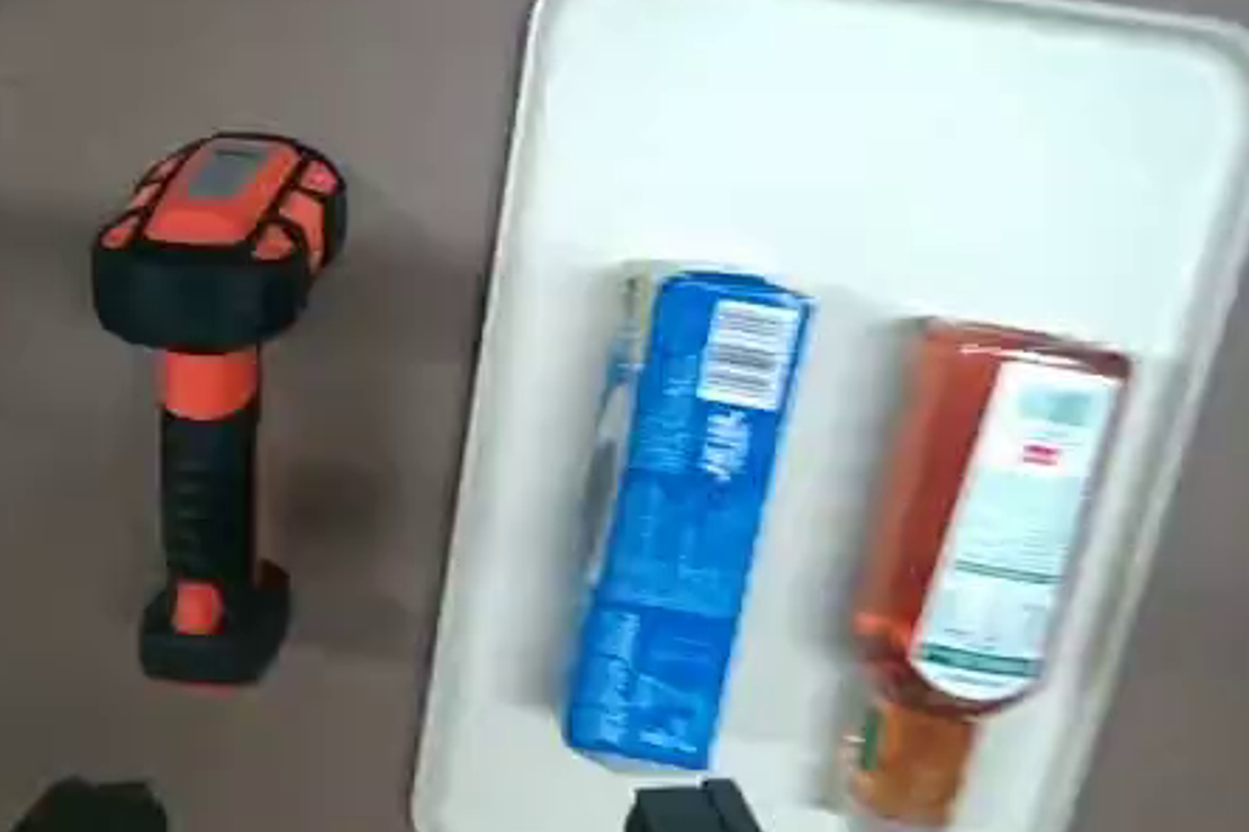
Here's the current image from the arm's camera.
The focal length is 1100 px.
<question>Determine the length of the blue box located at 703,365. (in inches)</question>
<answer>around 6.9 in</answer>
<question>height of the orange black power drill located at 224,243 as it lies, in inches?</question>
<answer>around 3.6 in</answer>
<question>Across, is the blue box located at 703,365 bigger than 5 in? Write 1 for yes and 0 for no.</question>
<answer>0</answer>
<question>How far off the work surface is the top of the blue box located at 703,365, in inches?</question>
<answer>around 2.3 in</answer>
